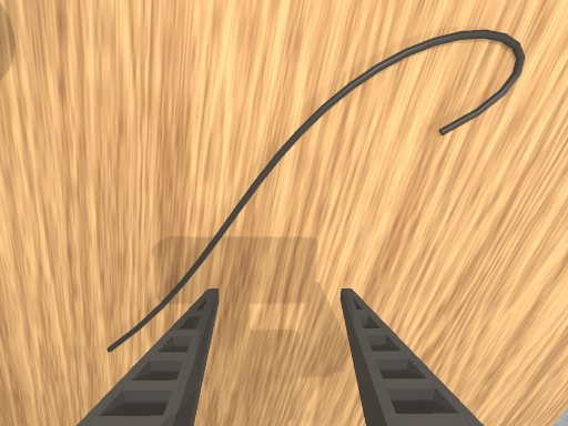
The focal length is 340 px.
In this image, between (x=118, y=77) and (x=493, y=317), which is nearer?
(x=118, y=77)

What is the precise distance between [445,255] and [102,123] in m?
0.21

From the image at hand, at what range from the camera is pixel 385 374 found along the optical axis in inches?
4.04

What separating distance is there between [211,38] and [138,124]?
5.6 centimetres

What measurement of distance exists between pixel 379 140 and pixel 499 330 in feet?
0.56

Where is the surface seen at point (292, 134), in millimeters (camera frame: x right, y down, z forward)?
(4, -40, 177)

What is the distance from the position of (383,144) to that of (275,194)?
0.207 feet

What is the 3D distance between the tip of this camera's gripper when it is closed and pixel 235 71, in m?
0.10

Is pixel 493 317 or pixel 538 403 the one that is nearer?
pixel 493 317

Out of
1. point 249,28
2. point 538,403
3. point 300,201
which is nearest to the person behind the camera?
point 249,28

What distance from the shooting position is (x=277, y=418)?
0.28m

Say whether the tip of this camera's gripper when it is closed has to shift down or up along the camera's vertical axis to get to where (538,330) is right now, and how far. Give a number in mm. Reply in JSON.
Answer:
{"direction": "down", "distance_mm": 50}

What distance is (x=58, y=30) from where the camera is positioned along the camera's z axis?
0.505 feet

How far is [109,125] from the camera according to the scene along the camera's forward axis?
0.567 ft

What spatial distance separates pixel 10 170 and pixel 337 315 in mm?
209

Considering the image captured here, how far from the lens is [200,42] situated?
6.20 inches

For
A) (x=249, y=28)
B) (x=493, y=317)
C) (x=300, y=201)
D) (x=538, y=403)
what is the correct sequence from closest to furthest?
1. (x=249, y=28)
2. (x=300, y=201)
3. (x=493, y=317)
4. (x=538, y=403)

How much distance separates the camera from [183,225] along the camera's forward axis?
199 mm

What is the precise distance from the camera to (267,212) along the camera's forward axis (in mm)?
197

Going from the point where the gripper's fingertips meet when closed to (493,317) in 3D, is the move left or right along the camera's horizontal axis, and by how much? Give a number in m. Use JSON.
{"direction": "right", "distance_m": 0.146}

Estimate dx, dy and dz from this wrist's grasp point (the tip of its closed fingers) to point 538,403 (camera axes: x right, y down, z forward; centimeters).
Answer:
(20.8, 12.2, 14.1)

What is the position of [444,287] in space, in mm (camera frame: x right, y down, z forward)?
(104, 49, 224)

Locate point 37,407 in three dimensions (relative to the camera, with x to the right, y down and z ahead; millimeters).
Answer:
(-190, 150, 265)

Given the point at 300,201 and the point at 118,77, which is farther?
the point at 300,201

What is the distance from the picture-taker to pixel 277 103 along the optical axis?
170 millimetres

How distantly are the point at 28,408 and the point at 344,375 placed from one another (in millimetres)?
244

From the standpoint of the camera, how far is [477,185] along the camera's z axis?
193mm
